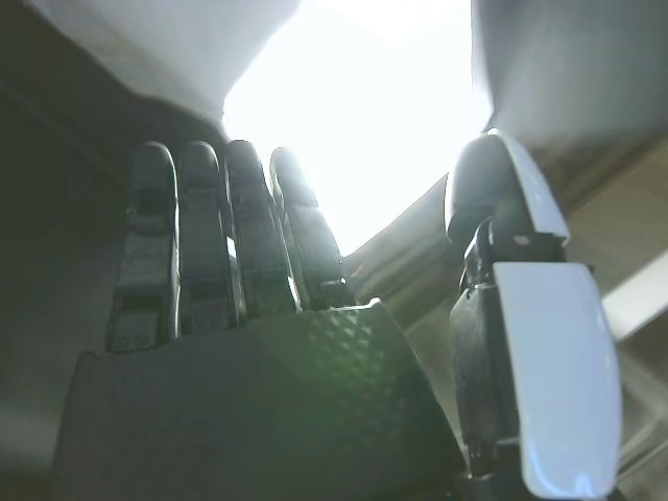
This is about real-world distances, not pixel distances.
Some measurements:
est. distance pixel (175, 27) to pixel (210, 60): 0.058 meters
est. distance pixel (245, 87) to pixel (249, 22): 0.091 meters
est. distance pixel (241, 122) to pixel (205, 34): 0.139 meters
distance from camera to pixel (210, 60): 0.478 meters
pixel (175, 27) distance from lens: 0.434 meters
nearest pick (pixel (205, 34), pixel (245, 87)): Pixel (205, 34)
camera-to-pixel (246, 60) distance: 0.497 meters
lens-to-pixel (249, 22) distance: 0.462 meters
